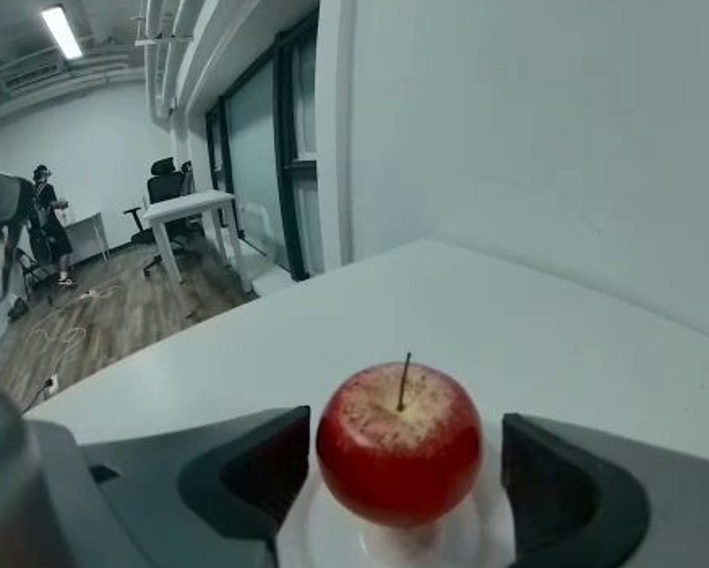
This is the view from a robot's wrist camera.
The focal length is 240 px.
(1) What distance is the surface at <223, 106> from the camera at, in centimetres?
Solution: 236.5 centimetres
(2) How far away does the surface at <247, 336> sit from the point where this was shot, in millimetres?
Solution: 267 millimetres
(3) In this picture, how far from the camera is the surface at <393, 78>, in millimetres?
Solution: 487 millimetres
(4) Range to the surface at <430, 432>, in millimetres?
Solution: 66 millimetres
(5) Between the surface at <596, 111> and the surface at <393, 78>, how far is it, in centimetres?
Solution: 44.9 centimetres
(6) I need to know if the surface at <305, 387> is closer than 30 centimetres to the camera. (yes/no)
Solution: Yes
